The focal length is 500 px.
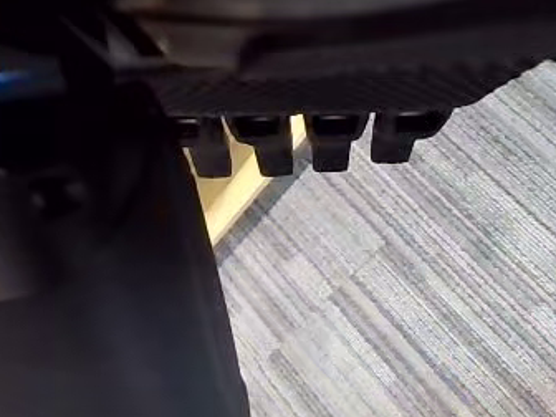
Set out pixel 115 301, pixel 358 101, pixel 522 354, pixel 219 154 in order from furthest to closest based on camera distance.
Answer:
pixel 522 354 > pixel 219 154 > pixel 358 101 > pixel 115 301

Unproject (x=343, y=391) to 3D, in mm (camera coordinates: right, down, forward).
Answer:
(79, 219, 584)

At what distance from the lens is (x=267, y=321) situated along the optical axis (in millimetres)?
637

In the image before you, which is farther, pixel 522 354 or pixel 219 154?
pixel 522 354

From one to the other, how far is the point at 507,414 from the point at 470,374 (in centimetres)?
5.2

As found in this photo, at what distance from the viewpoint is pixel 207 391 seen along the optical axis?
5.8 cm

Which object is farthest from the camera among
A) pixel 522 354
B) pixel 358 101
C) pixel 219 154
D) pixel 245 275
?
pixel 245 275

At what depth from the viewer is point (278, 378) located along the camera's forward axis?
62.2cm

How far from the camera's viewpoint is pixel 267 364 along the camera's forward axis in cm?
63.1

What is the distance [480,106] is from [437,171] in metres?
0.080

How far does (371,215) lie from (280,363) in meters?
0.219

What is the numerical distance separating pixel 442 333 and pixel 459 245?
0.099 m

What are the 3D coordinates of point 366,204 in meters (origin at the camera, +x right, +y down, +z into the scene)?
(0.106, -0.005, 0.593)

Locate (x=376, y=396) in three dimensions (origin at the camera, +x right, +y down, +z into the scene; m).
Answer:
(0.115, 0.218, 0.566)

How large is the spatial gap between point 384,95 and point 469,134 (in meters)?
0.526

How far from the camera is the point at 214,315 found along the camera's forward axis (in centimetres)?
6.3

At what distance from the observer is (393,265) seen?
22.58 inches

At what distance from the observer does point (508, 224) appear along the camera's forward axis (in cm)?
52.7

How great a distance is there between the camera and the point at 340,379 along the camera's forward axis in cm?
58.7

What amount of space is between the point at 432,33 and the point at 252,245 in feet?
2.007

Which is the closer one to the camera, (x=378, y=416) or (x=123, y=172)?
(x=123, y=172)

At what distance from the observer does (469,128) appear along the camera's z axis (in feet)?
1.812

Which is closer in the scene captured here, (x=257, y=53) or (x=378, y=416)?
(x=257, y=53)
